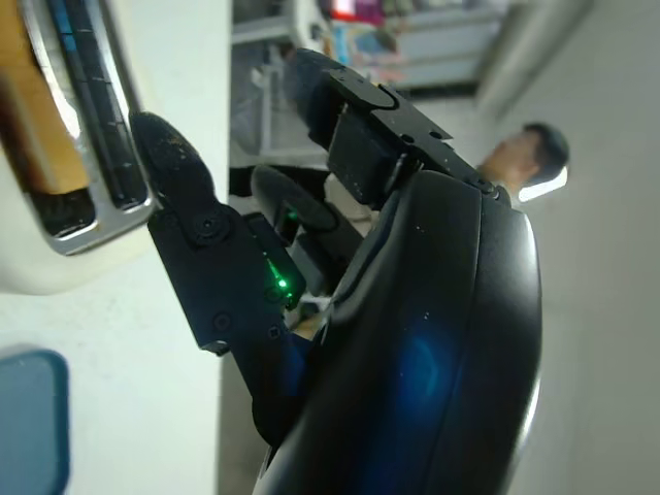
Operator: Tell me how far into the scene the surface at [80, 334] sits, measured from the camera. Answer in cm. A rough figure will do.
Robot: 32cm
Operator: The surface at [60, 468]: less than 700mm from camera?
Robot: yes
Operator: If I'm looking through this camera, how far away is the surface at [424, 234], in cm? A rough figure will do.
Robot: 7cm
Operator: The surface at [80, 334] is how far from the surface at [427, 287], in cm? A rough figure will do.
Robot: 38cm
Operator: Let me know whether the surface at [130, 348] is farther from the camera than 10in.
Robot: yes
